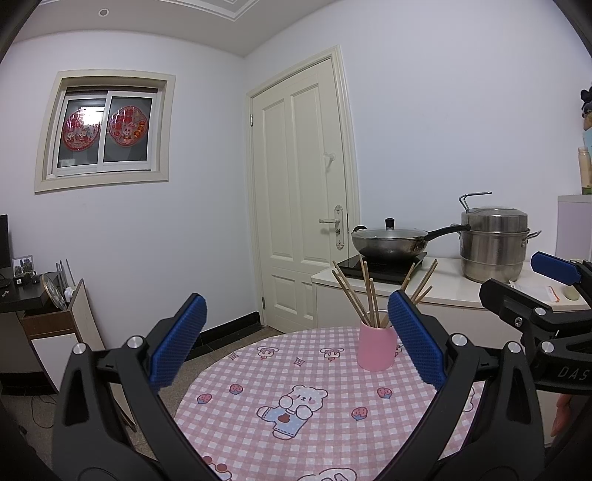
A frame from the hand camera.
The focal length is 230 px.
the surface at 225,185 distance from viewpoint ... 172.0 centimetres.
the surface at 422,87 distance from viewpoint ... 86.3 centimetres.
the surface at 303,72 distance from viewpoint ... 134.4 centimetres.
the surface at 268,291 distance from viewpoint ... 183.1 centimetres.
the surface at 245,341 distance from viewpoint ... 165.2 centimetres.
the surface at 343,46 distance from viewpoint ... 110.1 centimetres.
